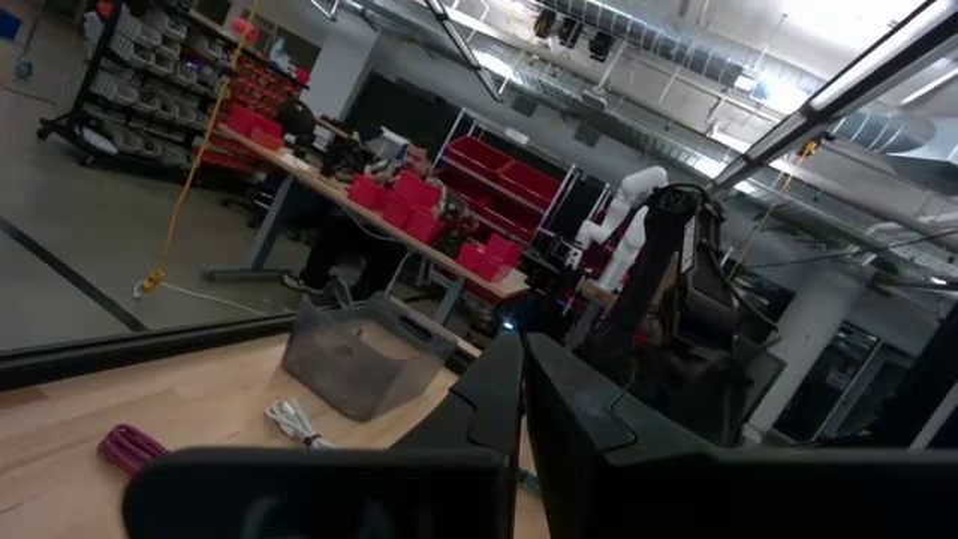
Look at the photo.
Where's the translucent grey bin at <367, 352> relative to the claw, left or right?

Left.

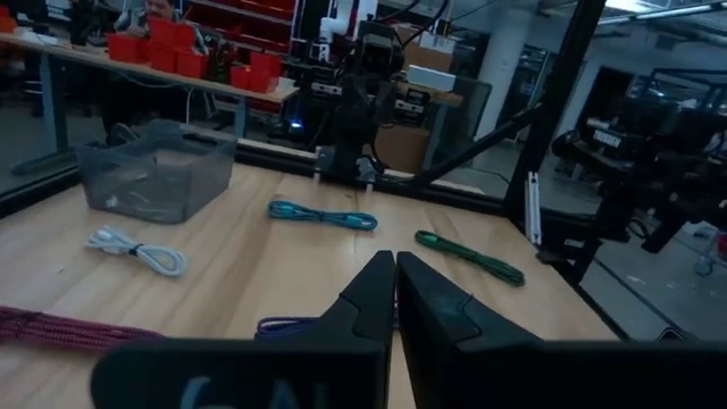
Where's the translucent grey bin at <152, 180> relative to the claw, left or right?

Left.

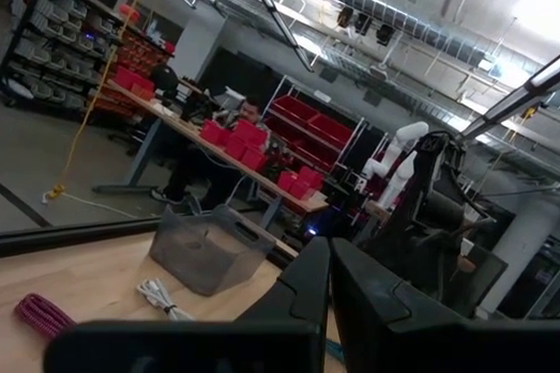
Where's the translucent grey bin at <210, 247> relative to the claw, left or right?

Left.

